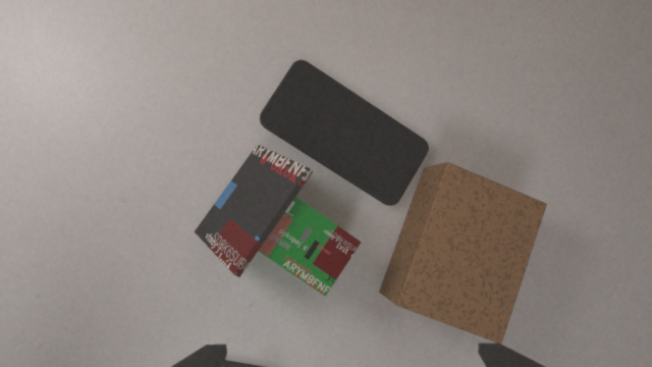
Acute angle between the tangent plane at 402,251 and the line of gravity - 0 degrees
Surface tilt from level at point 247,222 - 55 degrees
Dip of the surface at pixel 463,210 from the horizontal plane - 0 degrees
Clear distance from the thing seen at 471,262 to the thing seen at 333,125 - 0.5 centimeters
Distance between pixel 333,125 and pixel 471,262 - 16.4 centimeters
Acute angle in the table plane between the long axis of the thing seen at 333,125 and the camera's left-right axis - 32 degrees
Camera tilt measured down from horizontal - 81 degrees
